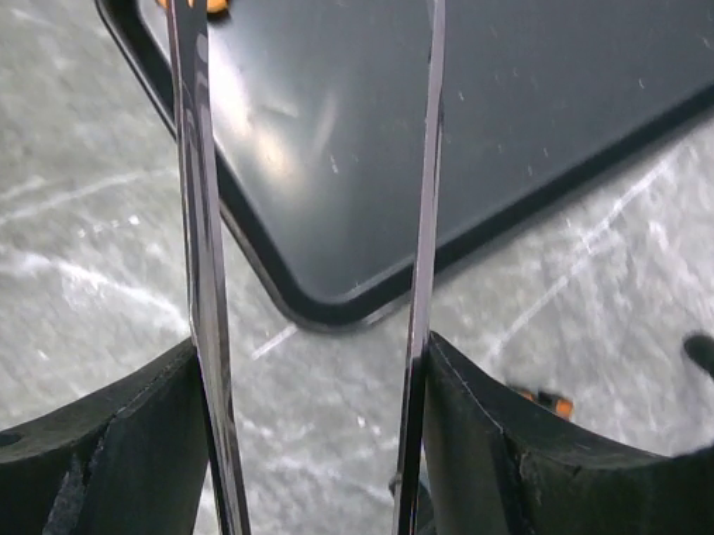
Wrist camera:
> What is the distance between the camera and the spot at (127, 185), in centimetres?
around 30.1 cm
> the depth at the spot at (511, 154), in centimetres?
around 32.8 cm
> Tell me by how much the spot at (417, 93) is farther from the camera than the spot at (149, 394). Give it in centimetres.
around 22.3 cm
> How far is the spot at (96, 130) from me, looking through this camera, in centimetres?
around 29.7 cm
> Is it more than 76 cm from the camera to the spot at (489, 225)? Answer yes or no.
no
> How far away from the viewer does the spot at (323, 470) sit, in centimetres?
around 32.7 cm
